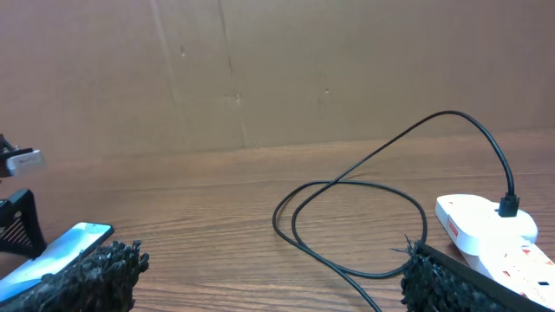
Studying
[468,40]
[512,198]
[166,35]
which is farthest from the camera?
[166,35]

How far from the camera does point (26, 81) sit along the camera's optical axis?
0.635 metres

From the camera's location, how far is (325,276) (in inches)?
11.95

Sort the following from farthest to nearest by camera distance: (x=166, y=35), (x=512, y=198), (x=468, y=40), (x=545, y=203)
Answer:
(x=166, y=35) → (x=468, y=40) → (x=545, y=203) → (x=512, y=198)

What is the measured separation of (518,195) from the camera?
373 millimetres

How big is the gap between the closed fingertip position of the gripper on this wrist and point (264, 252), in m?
0.267

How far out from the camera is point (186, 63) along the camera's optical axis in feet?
1.895

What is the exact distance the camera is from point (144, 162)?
646mm

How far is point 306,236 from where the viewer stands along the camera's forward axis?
362mm

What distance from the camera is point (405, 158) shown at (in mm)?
501

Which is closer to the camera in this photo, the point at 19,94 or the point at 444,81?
the point at 444,81

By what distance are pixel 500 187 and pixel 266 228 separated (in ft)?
1.096

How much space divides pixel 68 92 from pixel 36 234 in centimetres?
44.9

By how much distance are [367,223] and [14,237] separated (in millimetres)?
401

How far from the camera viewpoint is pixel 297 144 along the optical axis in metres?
0.617

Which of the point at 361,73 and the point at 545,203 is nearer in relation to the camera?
the point at 545,203

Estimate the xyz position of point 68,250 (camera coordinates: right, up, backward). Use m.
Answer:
(-0.284, -0.132, -0.382)

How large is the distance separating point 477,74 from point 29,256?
2.396 ft

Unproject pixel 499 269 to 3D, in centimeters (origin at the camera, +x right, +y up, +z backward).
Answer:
(20.8, -10.7, -25.8)

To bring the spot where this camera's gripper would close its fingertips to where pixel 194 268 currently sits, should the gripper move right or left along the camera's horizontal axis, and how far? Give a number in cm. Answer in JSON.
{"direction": "left", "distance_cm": 9.7}

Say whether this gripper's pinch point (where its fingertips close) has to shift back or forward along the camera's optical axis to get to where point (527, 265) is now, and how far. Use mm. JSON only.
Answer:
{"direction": "forward", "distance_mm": 158}

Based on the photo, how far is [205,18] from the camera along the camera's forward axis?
0.538 meters

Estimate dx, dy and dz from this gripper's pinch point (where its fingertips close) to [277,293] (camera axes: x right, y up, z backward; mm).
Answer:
(2, -110, -198)

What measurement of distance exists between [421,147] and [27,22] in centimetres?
83.8

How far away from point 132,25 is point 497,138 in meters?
0.738

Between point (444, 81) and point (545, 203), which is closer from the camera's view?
point (545, 203)

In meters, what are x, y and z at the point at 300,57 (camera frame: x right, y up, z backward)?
(0.049, 0.188, -0.545)
